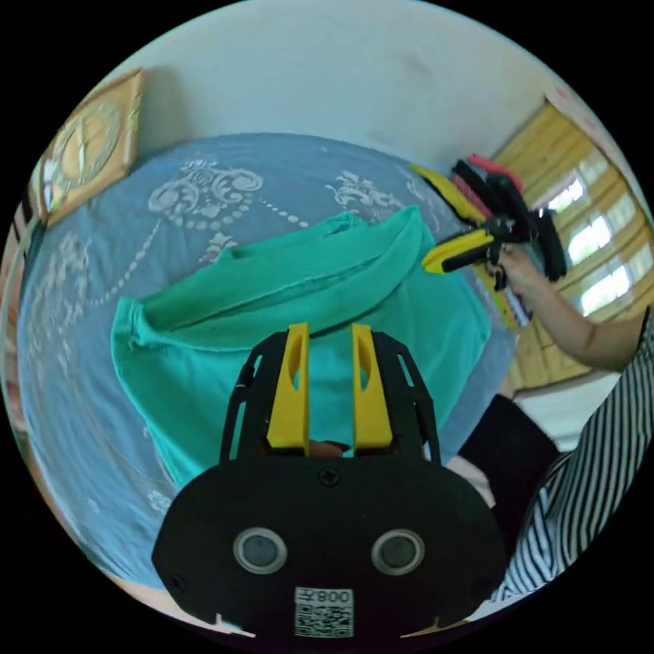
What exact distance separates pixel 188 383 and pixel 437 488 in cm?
23.5

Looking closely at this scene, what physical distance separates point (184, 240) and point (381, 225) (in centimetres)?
39.9

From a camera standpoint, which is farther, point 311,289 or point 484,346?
point 484,346

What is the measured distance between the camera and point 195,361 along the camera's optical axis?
0.609 feet

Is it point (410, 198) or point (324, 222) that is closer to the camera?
point (324, 222)

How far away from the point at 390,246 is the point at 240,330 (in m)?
0.324

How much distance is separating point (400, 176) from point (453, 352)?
779 millimetres

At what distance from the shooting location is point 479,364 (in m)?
0.365

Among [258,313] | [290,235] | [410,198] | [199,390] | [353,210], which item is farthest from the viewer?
[410,198]

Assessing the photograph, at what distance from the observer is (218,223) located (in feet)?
0.903

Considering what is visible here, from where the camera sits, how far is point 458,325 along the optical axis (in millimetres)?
342

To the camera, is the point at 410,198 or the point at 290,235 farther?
the point at 410,198

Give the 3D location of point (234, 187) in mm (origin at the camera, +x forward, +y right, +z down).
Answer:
(312, -209, -313)

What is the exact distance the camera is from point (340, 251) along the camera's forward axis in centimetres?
31.9

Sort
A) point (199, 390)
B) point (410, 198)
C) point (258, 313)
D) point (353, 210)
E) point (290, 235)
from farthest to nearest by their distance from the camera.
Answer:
point (410, 198), point (353, 210), point (290, 235), point (258, 313), point (199, 390)

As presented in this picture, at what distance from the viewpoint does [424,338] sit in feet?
1.017

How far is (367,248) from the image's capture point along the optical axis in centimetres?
34.1

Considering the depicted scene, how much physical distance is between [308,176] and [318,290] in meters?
0.365

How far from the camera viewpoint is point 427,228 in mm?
407

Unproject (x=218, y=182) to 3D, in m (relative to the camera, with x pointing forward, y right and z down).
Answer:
(0.303, -0.251, -0.335)

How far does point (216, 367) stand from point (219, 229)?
241 mm

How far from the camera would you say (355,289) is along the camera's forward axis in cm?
30.3

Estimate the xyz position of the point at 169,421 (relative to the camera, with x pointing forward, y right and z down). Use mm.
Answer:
(149, -174, 96)
